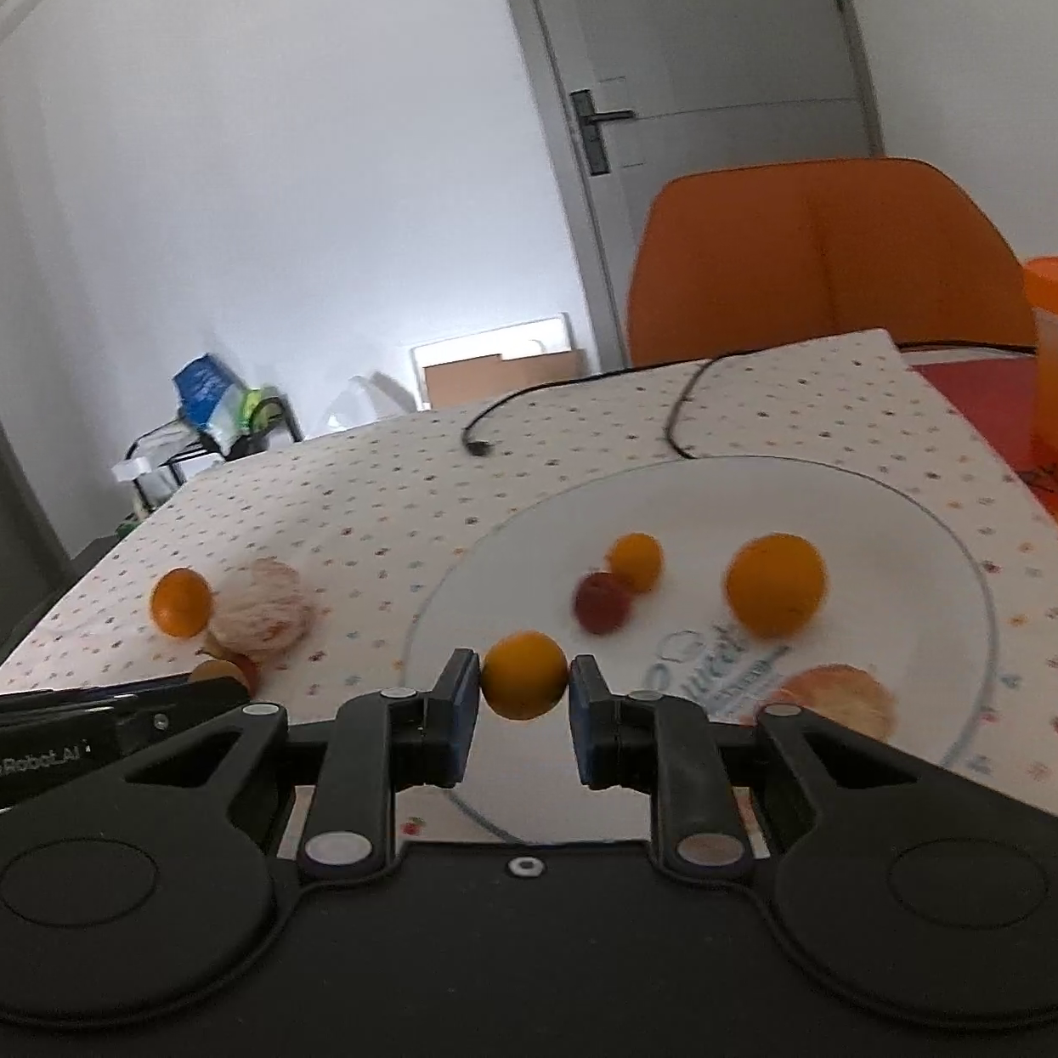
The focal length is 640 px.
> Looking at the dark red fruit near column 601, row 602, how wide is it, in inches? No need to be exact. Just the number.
1
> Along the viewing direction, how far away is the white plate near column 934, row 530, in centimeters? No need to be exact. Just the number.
21
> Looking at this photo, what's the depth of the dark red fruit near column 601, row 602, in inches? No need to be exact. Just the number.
10
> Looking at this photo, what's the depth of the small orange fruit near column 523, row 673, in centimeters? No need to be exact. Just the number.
13
